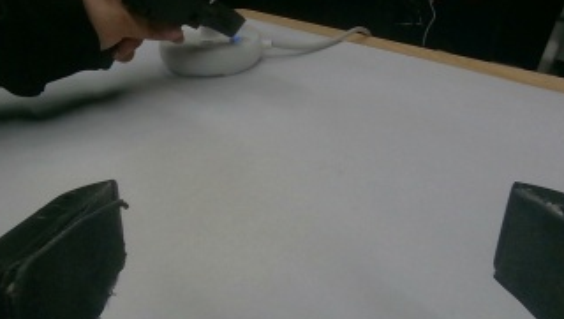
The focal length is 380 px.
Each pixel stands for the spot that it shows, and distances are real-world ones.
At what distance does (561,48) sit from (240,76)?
1.526 metres

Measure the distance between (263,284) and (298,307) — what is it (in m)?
0.022

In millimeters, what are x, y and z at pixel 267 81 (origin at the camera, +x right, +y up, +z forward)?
(-16, 81, 405)

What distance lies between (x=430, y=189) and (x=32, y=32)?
318 mm

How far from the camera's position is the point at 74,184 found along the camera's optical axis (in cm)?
26.3

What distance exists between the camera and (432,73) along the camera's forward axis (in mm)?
418

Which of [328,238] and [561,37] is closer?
[328,238]

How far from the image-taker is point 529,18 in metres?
1.516

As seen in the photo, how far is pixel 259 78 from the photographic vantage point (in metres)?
0.413

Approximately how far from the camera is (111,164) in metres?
0.282

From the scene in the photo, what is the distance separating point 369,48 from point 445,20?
1611 mm

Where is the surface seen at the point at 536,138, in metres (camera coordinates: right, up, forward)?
(0.200, 0.016, 0.307)

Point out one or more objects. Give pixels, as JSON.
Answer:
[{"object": "lamp cable", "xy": [318, 48]}]

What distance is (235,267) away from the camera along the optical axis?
0.202 meters

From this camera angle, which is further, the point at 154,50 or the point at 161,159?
the point at 154,50

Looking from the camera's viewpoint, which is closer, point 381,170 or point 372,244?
point 372,244

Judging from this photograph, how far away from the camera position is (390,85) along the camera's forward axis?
1.295 ft

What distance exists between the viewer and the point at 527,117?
336 millimetres
